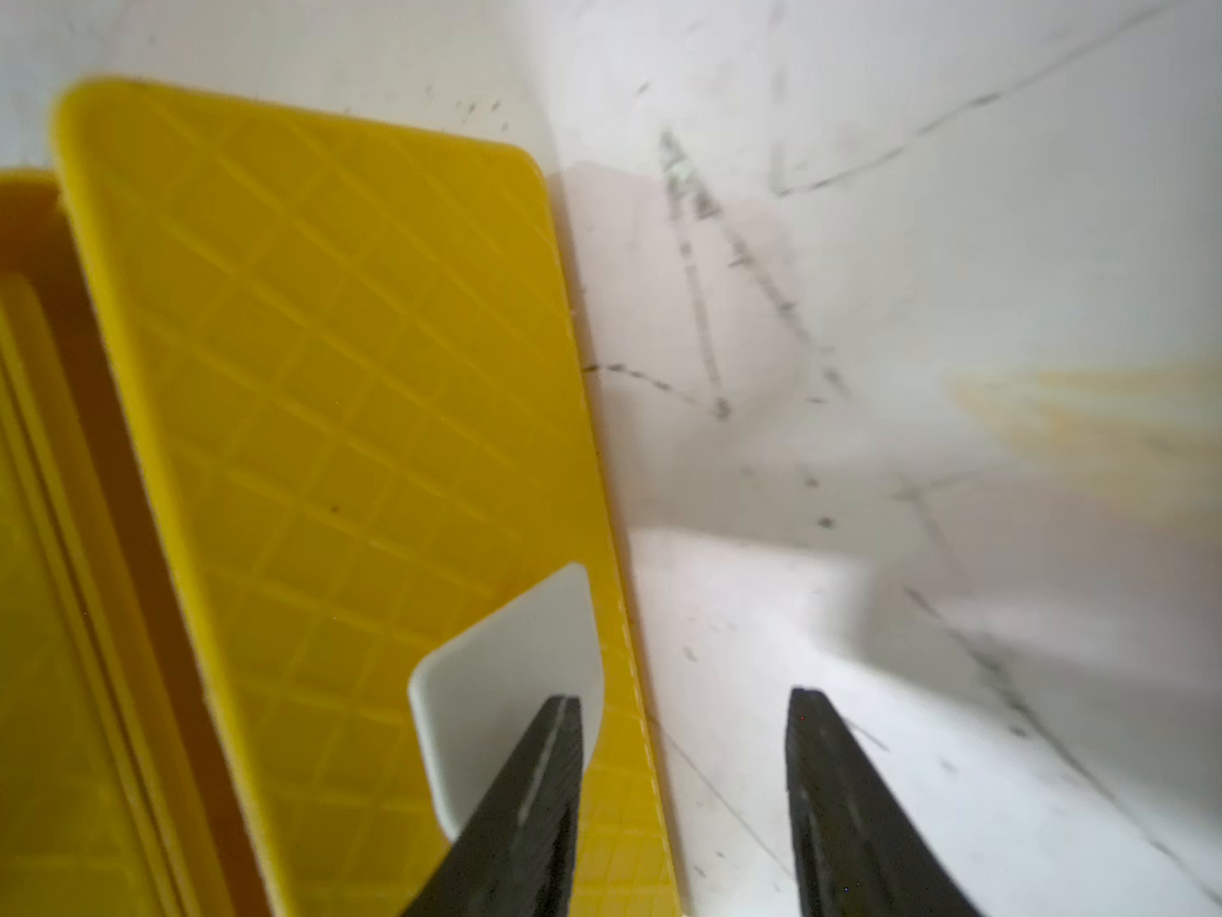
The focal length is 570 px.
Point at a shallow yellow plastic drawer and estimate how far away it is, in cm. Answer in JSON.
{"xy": [329, 359], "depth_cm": 8.4}
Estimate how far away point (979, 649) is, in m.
0.091
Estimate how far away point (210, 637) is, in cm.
7.1
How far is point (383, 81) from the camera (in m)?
0.145
